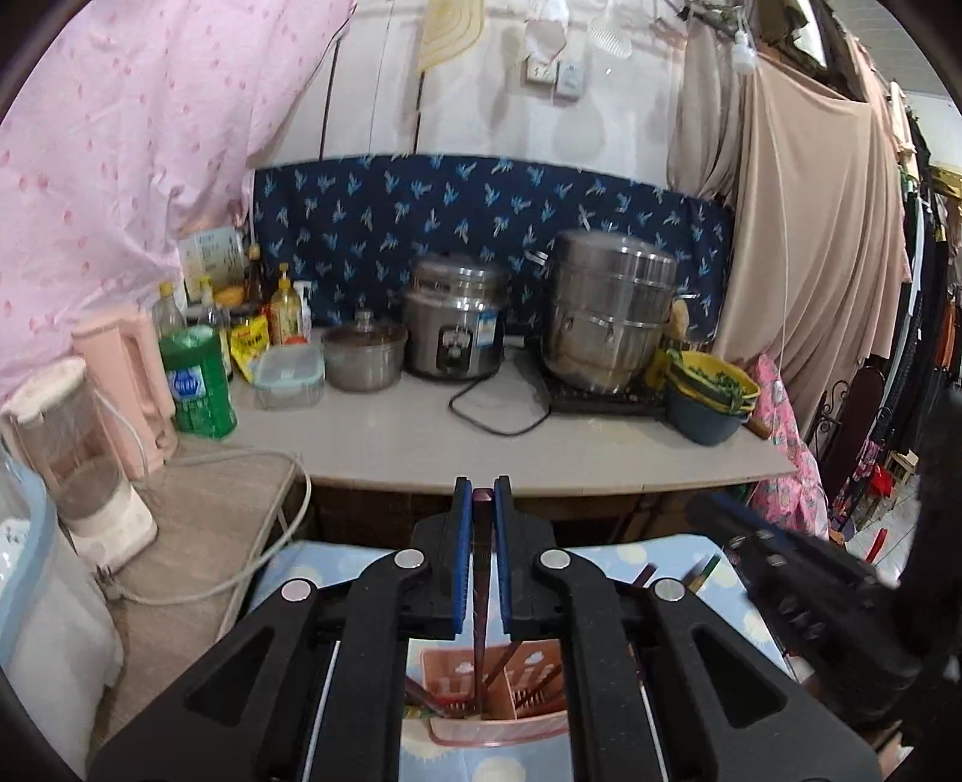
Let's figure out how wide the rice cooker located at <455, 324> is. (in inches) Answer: 8.7 inches
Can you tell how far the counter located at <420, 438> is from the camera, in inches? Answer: 25.3 inches
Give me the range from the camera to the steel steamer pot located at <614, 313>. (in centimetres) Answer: 67.4 centimetres
